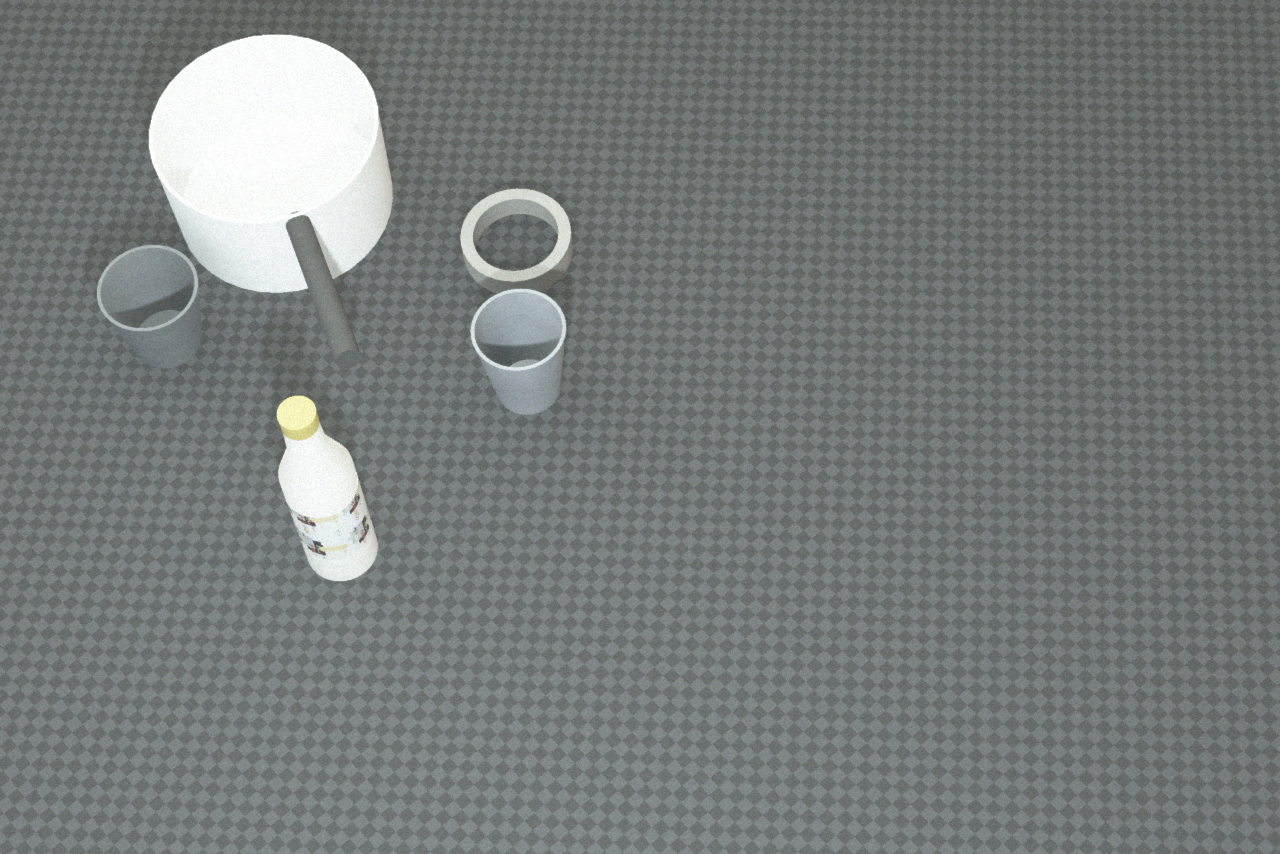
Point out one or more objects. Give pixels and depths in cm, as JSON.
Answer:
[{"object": "pot", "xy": [276, 162], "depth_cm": 243.3}]

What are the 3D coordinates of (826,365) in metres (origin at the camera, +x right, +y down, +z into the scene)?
(0.161, -0.053, 2.301)

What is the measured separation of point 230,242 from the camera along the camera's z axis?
230.3 cm

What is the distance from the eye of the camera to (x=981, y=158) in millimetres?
2398

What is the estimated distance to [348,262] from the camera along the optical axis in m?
2.367

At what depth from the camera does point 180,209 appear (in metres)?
2.305

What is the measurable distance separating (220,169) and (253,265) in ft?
0.479

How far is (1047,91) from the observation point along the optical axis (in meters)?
2.430

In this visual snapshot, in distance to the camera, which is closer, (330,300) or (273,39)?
(330,300)

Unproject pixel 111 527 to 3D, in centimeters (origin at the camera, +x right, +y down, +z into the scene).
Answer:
(-44.7, 8.5, 226.2)

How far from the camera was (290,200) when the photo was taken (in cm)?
241.2

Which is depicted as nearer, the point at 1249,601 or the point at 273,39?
the point at 1249,601

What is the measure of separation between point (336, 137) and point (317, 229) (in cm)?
17.3

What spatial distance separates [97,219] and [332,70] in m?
0.256

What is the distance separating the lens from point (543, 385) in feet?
7.373

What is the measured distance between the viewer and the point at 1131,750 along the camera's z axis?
83.21 inches

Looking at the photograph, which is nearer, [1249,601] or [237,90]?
[1249,601]

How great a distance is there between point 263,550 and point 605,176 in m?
0.467
